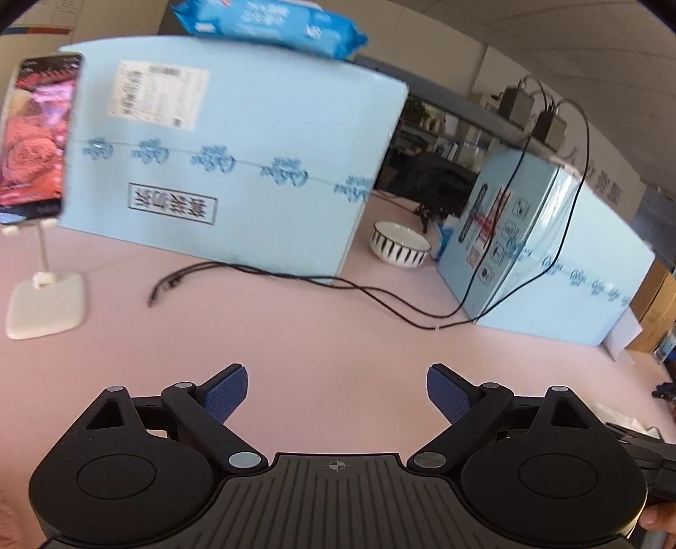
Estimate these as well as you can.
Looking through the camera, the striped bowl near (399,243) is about 538 millimeters away.
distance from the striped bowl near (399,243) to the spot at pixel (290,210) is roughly 241 millimeters
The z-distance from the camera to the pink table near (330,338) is 346 millimeters.
